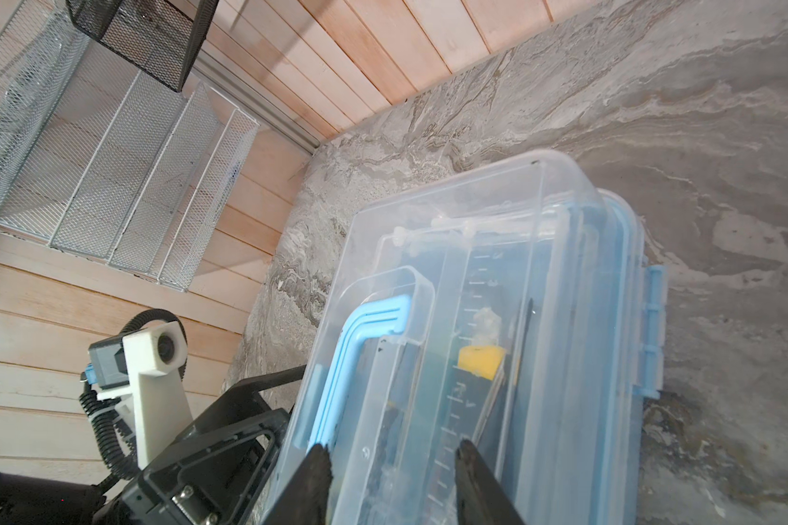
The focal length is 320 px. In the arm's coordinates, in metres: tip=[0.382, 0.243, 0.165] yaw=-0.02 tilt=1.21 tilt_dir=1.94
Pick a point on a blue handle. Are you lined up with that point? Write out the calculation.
Blue handle: at (380, 318)
Where the gripper would land, going straight down: (570, 476)
Offset right in the image ≈ -0.028 m
Offset up in the image ≈ 0.062 m
Image right, in the arm's axes = (cos(yaw), sin(yaw)) = (cos(-0.02), sin(-0.02)) = (1.000, -0.020)
Image up, in the arm's axes = (-sin(yaw), cos(yaw)) = (0.020, 1.000)
Move = offset right × image right + offset up × image up = -0.028 × (1.000, -0.020) + 0.062 × (0.020, 1.000) = (-0.027, 0.063) m
Goal = tip + move = (0.382, 0.243) + (-0.027, 0.063) = (0.355, 0.306) m
Length of the move = √((-0.027)² + 0.063²) = 0.069 m
Lined up (within 0.02 m)? 0.069 ≥ 0.02, so no
